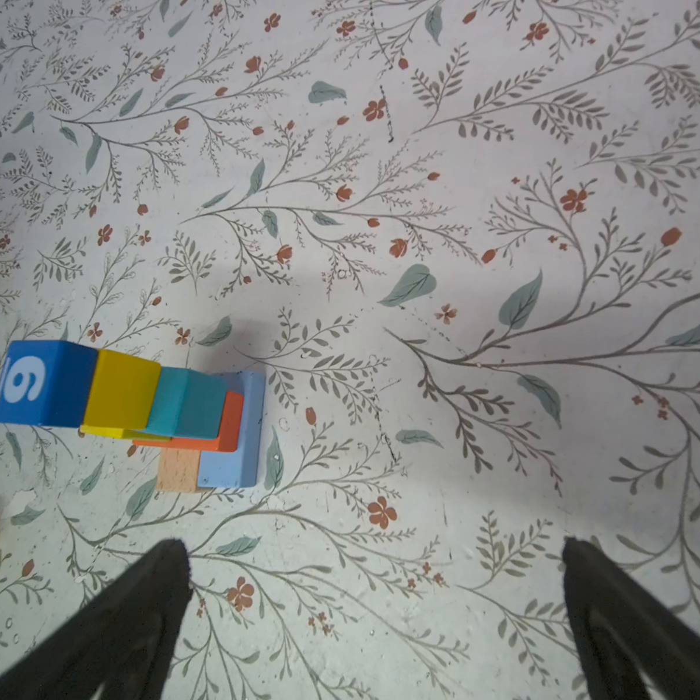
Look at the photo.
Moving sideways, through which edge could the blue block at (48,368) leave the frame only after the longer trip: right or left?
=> right
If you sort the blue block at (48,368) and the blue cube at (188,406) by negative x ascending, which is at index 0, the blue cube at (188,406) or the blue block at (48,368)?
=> the blue cube
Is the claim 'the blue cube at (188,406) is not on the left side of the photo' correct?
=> no
